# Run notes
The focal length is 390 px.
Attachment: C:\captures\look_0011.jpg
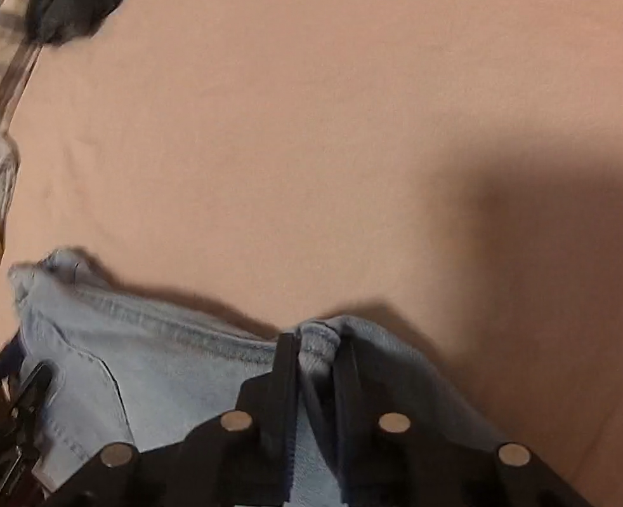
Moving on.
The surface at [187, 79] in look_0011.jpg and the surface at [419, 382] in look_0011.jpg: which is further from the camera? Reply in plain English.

Seen from the camera, of the surface at [187, 79] in look_0011.jpg and the surface at [419, 382] in look_0011.jpg the further one is the surface at [187, 79] in look_0011.jpg.

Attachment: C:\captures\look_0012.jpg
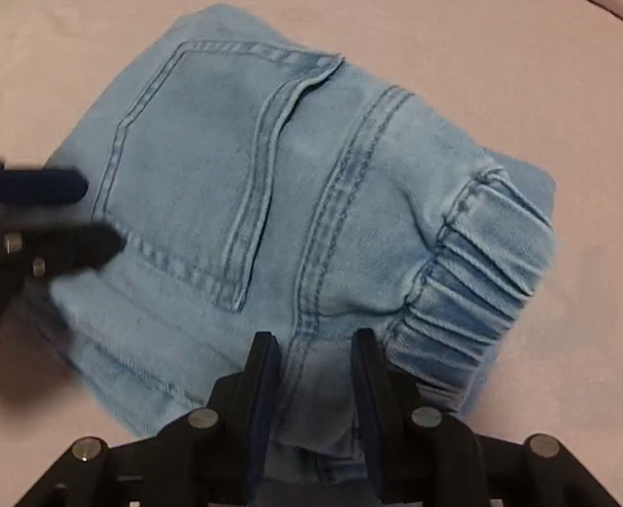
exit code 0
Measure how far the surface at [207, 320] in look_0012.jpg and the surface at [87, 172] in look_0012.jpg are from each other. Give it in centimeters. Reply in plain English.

The 3D distance between the surface at [207, 320] in look_0012.jpg and the surface at [87, 172] in look_0012.jpg comes to 10.7 centimetres.

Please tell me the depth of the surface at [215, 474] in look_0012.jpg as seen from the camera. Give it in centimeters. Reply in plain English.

The camera sees the surface at [215, 474] in look_0012.jpg at a depth of 6.6 centimetres.

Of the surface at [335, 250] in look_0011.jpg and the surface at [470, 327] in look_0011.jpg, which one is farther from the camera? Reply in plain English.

In terms of distance to the camera, between the surface at [470, 327] in look_0011.jpg and the surface at [335, 250] in look_0011.jpg the larger belongs to the surface at [335, 250] in look_0011.jpg.

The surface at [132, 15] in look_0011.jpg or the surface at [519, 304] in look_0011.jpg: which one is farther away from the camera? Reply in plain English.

Of the two, the surface at [132, 15] in look_0011.jpg and the surface at [519, 304] in look_0011.jpg, the farther is the surface at [132, 15] in look_0011.jpg.

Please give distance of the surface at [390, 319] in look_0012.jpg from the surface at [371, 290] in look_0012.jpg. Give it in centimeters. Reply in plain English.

The 3D distance between the surface at [390, 319] in look_0012.jpg and the surface at [371, 290] in look_0012.jpg comes to 1.1 centimetres.

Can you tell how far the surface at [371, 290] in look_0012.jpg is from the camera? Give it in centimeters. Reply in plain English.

The surface at [371, 290] in look_0012.jpg has a depth from the camera of 11.8 centimetres.

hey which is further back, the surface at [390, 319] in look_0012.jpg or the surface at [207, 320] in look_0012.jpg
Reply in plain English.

Comparing how far the surface at [390, 319] in look_0012.jpg and the surface at [207, 320] in look_0012.jpg are from the camera, the farther is the surface at [207, 320] in look_0012.jpg.

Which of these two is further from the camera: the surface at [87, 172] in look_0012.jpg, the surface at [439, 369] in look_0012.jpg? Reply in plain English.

Given the surface at [87, 172] in look_0012.jpg and the surface at [439, 369] in look_0012.jpg, the farther one from the lens is the surface at [87, 172] in look_0012.jpg.

